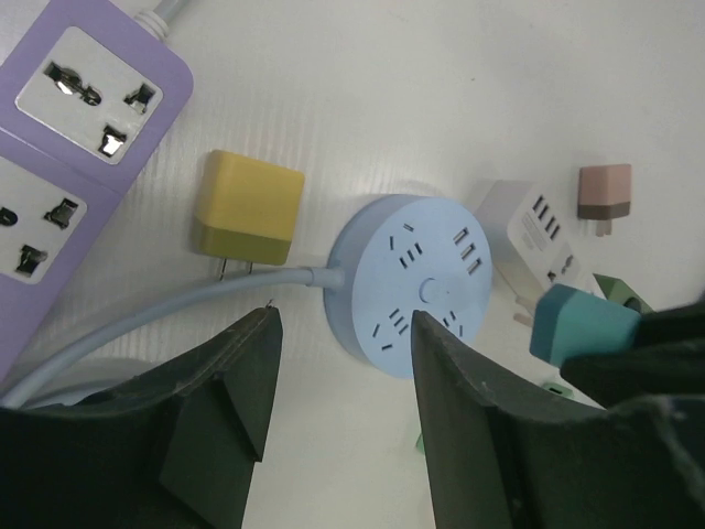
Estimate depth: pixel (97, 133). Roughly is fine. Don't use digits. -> fifteen centimetres
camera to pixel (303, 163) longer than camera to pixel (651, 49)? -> no
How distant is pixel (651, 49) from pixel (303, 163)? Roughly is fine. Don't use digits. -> thirty-seven centimetres
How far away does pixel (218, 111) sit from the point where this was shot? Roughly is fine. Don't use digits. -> twenty centimetres
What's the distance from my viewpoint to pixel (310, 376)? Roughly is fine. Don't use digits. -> twenty-five centimetres
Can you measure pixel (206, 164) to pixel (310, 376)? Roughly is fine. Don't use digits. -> thirteen centimetres
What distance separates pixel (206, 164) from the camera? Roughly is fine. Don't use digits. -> twenty centimetres
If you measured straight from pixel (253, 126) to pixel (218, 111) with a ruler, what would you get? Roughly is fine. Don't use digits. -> two centimetres
